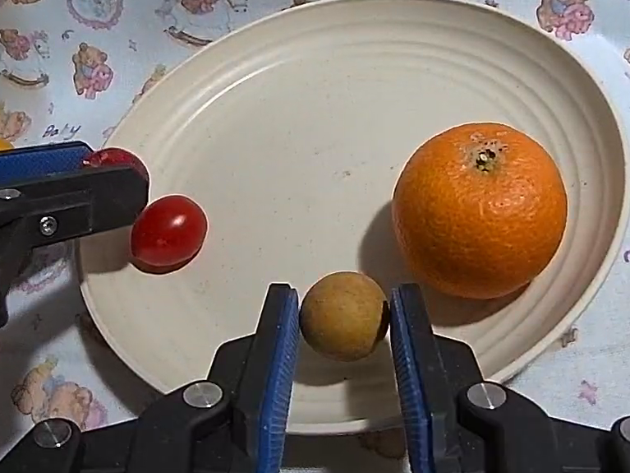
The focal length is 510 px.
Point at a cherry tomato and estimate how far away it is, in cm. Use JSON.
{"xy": [168, 233], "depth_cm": 16.5}
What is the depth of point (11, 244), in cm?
9.5
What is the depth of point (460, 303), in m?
0.143
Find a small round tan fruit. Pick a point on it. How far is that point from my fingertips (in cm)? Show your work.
Where the fingertips would meet: at (348, 307), depth ≈ 12.9 cm
Small round tan fruit: at (342, 315), depth ≈ 11.7 cm
Forward = object depth - fingertip depth = 11.7 - 12.9 = -1.2 cm
Right of the fingertips ≈ -0.1 cm
Down from the fingertips ≈ -0.1 cm
Distance = sqrt(forward^2 + right^2 + down^2) = sqrt((-1.2)^2 + (-0.1)^2 + (-0.1)^2) = 1.2 cm
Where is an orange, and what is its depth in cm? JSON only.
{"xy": [480, 210], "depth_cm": 12.2}
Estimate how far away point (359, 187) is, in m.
0.182
